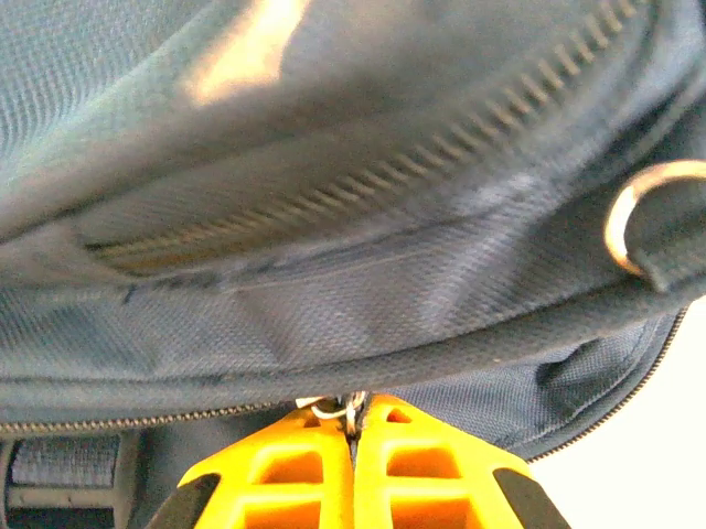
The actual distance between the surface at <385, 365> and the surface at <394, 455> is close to 1.7 cm.
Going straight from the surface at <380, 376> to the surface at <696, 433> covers 21.4 cm.
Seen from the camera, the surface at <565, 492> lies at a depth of 18.6 cm.
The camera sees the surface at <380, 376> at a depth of 8.2 cm.
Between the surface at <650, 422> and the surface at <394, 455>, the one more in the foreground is the surface at <394, 455>.
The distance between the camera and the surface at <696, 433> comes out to 20.7 cm.
